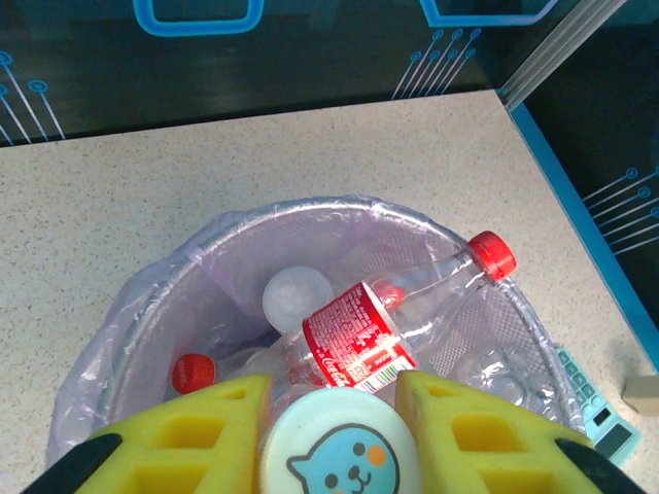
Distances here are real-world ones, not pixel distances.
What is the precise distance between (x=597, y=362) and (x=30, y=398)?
73.5cm

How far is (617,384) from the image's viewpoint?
59.7 cm

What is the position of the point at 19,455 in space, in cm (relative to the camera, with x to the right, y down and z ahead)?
(-29.3, 19.8, 37.6)

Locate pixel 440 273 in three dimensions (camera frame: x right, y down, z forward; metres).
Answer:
(0.074, 0.018, 0.267)

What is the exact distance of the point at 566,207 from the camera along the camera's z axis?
28.27 inches

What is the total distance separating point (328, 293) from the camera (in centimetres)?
32.0

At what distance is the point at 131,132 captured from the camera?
0.528m

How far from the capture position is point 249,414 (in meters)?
0.069

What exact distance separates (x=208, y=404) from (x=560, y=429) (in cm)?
6.0

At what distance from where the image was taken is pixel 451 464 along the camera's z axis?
55 millimetres

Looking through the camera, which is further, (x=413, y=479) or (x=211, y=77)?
(x=211, y=77)

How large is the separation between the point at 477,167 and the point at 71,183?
603mm

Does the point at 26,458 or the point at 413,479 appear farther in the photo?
the point at 26,458

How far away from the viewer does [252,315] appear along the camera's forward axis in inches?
12.22

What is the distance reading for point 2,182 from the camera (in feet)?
1.511

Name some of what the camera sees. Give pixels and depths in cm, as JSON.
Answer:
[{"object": "bottle", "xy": [340, 453], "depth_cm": 6.7}]

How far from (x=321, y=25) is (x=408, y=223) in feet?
1.151

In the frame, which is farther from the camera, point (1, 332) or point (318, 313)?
point (1, 332)
